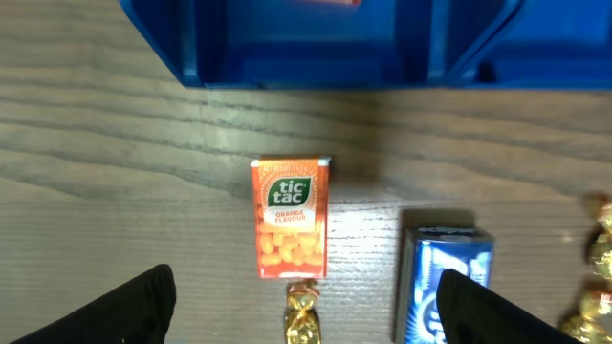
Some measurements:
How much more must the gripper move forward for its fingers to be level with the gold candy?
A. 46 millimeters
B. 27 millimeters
A
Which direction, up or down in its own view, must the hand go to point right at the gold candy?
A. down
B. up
A
